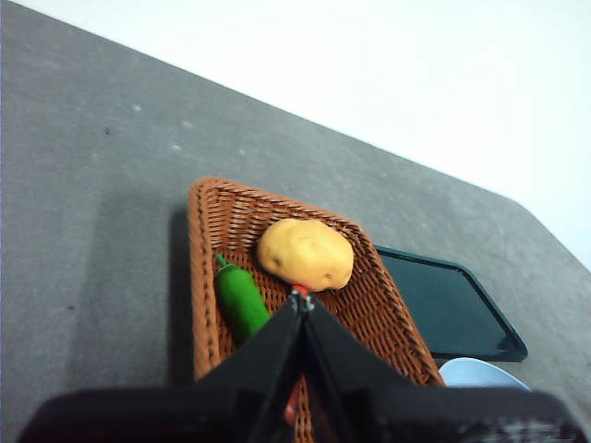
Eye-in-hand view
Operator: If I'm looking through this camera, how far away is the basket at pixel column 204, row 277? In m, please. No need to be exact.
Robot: Roughly 0.28 m.
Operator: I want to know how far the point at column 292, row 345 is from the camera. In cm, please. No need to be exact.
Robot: Roughly 10 cm.
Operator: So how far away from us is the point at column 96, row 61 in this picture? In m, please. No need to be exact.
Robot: Roughly 0.58 m.
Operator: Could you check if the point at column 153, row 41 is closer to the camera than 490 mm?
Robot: No.
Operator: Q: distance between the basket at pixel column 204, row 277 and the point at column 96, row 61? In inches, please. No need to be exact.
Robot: Roughly 18 in.
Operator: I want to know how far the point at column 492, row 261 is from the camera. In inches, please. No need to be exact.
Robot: Roughly 29 in.
